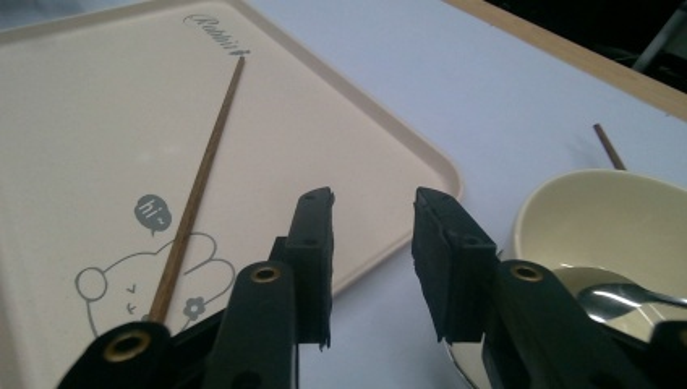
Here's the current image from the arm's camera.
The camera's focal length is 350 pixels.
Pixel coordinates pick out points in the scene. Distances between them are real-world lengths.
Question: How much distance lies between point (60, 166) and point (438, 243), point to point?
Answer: The straight-line distance between point (60, 166) and point (438, 243) is 26.8 cm.

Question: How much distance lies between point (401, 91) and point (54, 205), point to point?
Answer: The straight-line distance between point (401, 91) and point (54, 205) is 27.4 cm.

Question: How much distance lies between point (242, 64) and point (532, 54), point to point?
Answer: The straight-line distance between point (242, 64) and point (532, 54) is 30.2 cm.

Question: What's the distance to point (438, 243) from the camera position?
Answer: Point (438, 243) lies at roughly 8.0 cm from the camera.

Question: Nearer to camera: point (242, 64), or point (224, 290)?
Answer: Between point (242, 64) and point (224, 290), the lens is nearest to point (224, 290).

